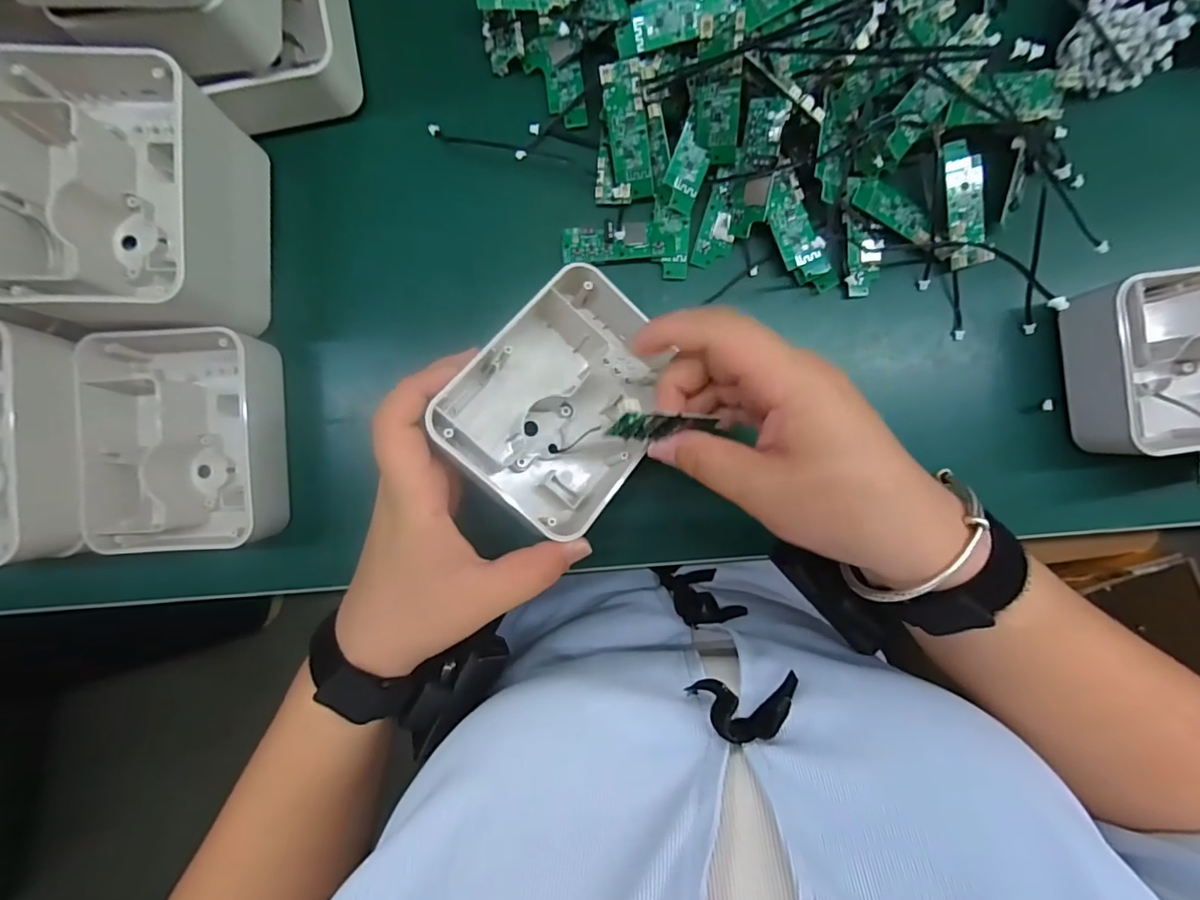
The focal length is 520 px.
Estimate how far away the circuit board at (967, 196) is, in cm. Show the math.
Endpoints: (959, 139), (972, 266)
Real size ≈ 7.6 cm
Size in the image = √((972 - 959)² + (266 - 139)²) = 128 px
Distance from the camera = focal length × real size / size in the image = 520 × 7.6 / 128 = 30.9 cm
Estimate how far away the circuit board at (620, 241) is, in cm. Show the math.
Endpoints: (561, 246), (676, 238)
Real size ≈ 7.2 cm
Size in the image = √((676 - 561)² + (246 - 238)²) = 115 px
Distance from the camera = focal length × real size / size in the image = 520 × 7.2 / 115 = 32.6 cm
